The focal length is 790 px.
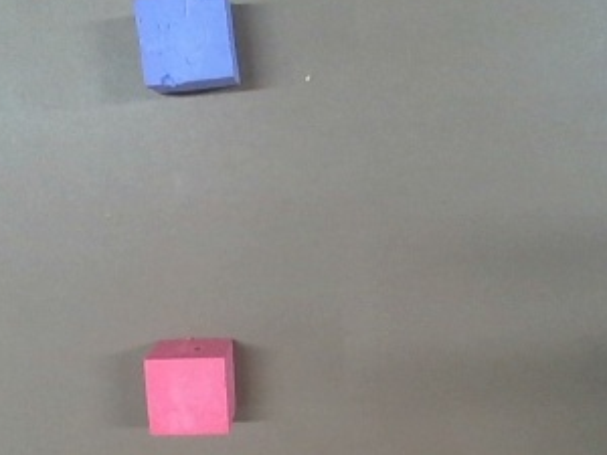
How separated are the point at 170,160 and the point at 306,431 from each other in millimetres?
240

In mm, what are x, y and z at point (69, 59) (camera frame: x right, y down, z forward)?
(-175, -124, 599)

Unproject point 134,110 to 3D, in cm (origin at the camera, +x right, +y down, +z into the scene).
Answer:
(-12.8, -8.7, 60.3)

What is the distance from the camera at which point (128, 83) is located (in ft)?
1.974

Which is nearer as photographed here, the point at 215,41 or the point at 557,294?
the point at 215,41

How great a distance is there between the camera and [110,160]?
0.606 metres

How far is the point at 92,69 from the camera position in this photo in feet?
1.970

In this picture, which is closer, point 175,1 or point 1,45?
point 175,1

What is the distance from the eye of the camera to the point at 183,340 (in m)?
0.616

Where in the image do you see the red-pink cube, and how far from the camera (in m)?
(189, 389), 0.563 m

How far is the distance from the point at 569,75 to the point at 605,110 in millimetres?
38

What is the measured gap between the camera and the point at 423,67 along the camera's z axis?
23.75 inches

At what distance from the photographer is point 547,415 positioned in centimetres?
62.5

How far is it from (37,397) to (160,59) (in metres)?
0.288

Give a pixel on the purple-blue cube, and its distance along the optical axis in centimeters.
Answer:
[185,39], 54.1 centimeters

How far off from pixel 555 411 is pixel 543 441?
0.089ft

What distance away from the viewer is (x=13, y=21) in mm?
597

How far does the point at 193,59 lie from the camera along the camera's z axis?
54.3cm
